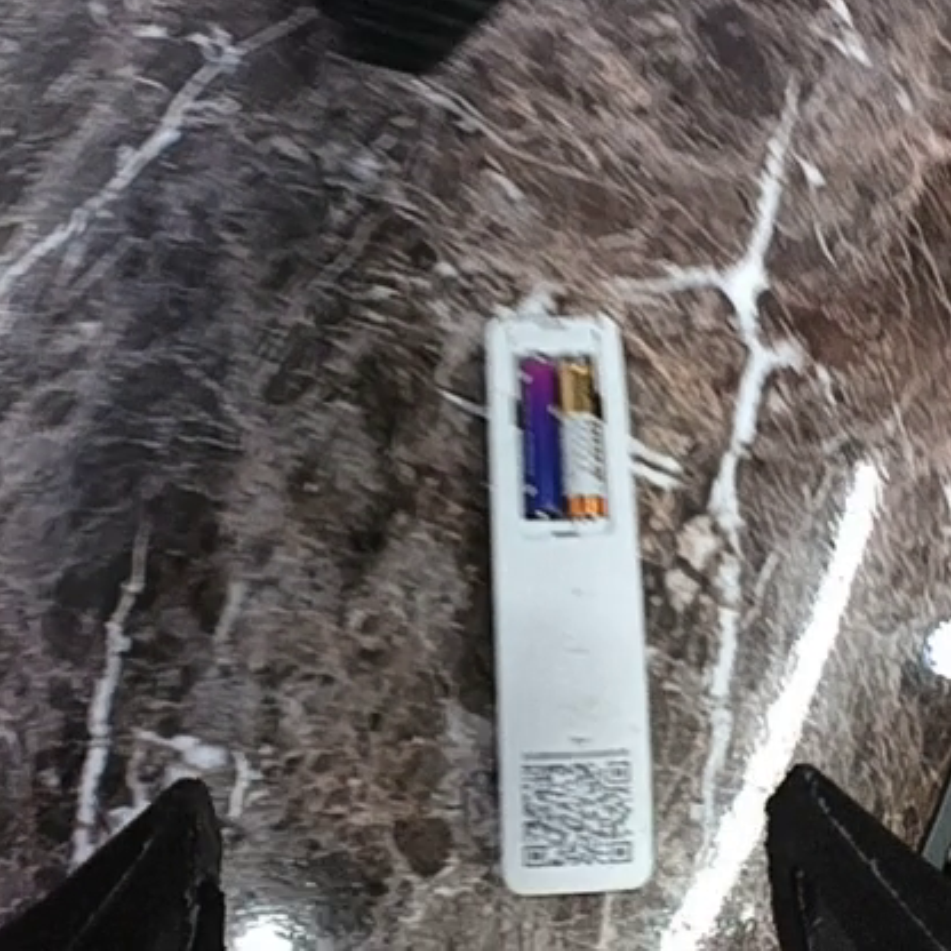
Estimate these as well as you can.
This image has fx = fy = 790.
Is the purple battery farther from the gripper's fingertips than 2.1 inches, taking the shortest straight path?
yes
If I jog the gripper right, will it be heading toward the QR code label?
yes
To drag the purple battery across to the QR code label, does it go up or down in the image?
down
